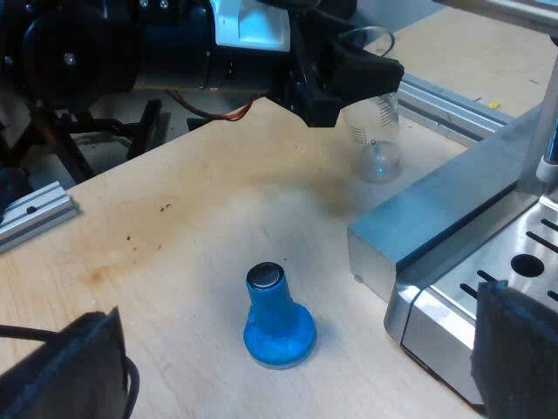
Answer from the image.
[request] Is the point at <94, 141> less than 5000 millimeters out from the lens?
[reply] yes
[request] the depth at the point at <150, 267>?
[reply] 17.9 inches
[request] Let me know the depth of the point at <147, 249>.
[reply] 18.6 inches
